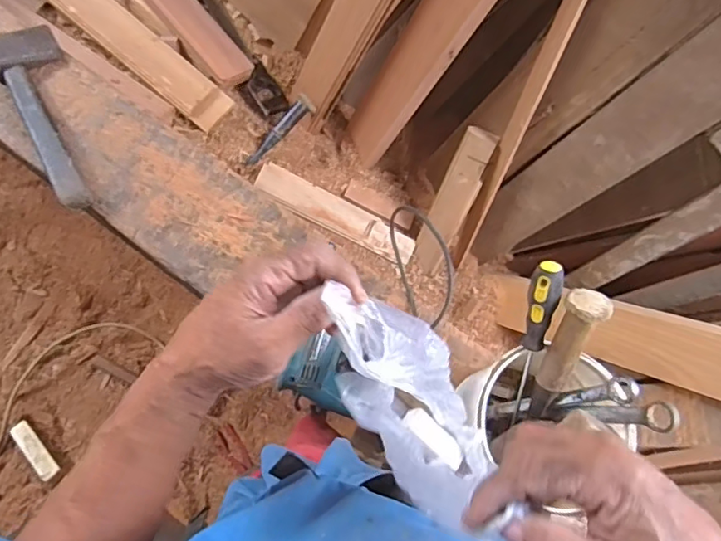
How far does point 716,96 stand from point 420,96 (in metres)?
0.472

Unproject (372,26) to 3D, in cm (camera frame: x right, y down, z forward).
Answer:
(2.1, -42.6, 98.0)

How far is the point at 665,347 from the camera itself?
3.209ft

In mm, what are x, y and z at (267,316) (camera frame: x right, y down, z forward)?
(-58, 29, 355)

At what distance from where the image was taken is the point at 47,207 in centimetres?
152.3

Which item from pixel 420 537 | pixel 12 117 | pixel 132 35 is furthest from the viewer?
pixel 132 35

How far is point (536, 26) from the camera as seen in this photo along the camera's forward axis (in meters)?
0.934

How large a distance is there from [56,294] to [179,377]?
128.1 centimetres

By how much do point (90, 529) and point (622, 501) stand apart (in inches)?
12.45

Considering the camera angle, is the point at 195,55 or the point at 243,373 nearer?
the point at 243,373

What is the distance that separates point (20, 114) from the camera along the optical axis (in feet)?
2.874

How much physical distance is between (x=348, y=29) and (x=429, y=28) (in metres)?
0.185

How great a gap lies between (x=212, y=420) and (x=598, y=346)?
34.51 inches

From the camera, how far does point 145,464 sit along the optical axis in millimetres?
363

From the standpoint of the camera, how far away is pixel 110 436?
36.2 cm

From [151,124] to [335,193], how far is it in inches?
16.65

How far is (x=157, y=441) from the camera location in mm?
362

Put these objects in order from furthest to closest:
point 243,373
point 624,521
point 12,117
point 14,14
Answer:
1. point 14,14
2. point 12,117
3. point 243,373
4. point 624,521

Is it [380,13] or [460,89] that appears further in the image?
[460,89]

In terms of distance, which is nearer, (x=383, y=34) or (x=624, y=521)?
(x=624, y=521)

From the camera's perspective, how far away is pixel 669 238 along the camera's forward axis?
0.957m

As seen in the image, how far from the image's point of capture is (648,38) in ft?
2.470

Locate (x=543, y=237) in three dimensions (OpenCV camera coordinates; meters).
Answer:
(0.384, -0.069, 1.178)
